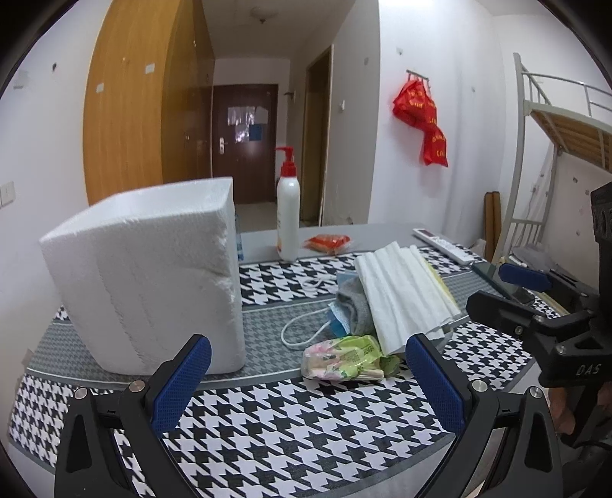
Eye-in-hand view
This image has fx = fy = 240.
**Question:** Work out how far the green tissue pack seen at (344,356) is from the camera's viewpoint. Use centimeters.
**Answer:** about 21 cm

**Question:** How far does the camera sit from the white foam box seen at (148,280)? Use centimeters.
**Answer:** about 14 cm

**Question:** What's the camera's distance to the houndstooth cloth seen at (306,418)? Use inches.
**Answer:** about 7 in

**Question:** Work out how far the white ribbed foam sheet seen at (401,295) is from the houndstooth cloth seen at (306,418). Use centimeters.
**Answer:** about 15 cm

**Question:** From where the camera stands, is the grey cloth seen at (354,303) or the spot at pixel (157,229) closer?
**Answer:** the spot at pixel (157,229)

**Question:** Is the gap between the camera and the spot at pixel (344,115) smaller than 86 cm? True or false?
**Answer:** false

